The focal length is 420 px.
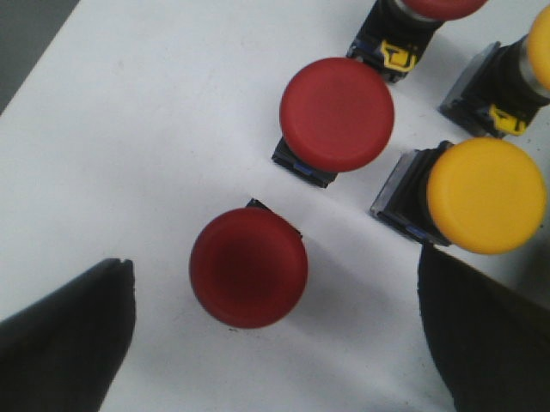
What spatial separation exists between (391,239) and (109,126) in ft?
0.50

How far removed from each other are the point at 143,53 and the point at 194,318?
5.31 inches

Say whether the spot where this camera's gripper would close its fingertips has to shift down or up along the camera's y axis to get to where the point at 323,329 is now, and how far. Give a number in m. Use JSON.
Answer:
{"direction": "down", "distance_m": 0.037}

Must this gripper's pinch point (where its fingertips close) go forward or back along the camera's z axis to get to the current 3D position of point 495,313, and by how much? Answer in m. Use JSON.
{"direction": "back", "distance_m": 0.033}

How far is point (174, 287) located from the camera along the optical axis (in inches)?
8.24

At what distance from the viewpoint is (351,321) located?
0.21 meters

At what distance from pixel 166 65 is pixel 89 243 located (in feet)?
0.32

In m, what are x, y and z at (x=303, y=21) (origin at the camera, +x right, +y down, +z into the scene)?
(0.014, -0.085, 0.218)

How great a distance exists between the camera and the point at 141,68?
0.21m

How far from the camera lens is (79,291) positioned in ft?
0.30

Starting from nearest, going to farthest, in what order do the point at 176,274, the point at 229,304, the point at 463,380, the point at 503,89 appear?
1. the point at 463,380
2. the point at 229,304
3. the point at 503,89
4. the point at 176,274

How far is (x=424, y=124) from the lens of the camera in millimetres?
217

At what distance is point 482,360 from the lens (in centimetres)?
8.9

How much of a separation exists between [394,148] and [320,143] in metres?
0.09

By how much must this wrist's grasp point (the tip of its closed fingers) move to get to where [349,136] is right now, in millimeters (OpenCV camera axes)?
(25, -50, 23)

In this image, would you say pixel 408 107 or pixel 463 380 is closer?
pixel 463 380

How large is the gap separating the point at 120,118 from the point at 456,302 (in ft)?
0.58

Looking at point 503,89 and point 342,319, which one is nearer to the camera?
point 503,89

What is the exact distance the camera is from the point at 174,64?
21.5 centimetres

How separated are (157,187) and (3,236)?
0.254ft

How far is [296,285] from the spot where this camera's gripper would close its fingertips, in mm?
21

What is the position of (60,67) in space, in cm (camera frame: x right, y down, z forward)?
(-10.7, -6.0, 21.3)

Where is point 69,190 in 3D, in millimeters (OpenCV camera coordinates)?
(-102, 1, 210)

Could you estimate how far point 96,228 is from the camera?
0.688ft

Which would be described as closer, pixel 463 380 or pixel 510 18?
pixel 463 380

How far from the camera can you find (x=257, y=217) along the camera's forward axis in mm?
138

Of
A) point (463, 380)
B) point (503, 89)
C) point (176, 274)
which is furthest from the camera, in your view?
point (176, 274)
